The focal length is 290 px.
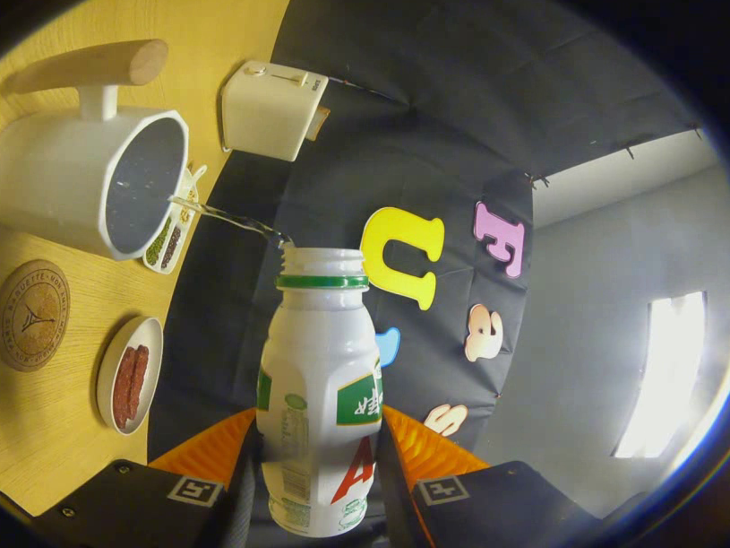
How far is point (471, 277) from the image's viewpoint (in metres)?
1.100

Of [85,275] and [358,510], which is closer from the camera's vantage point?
[358,510]

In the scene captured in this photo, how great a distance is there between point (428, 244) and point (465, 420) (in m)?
0.807

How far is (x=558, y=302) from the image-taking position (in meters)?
1.554

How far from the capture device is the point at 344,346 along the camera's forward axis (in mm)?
102

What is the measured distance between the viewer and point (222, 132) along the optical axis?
0.531m

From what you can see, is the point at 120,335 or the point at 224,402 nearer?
the point at 120,335

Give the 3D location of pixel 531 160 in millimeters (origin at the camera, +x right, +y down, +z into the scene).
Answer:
(968, -741, 1358)

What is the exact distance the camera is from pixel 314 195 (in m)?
0.865

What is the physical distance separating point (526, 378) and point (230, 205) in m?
1.690

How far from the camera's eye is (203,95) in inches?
12.94

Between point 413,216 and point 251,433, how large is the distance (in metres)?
0.996

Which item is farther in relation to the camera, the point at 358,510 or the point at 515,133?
the point at 515,133

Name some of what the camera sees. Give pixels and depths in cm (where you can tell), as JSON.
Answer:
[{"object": "thin clear stream", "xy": [231, 218]}, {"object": "small dish", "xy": [129, 374], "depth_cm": 27.4}, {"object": "white cup", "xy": [88, 179], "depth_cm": 6.5}, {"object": "bottle", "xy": [321, 399], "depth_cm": 9.3}, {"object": "round cork coaster", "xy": [31, 315]}, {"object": "cream box", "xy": [271, 107], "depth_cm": 40.7}]

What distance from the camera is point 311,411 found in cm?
9.2

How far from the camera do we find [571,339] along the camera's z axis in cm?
136.0

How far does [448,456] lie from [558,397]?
165.3 cm

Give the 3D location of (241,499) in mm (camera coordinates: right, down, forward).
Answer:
(-35, 81, 59)
